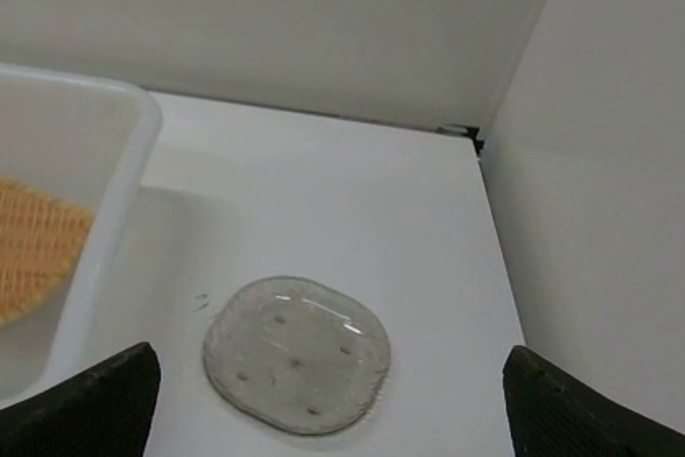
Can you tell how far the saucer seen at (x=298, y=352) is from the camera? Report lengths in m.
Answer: Depth: 0.539 m.
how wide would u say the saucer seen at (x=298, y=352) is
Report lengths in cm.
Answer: Maybe 14.9 cm.
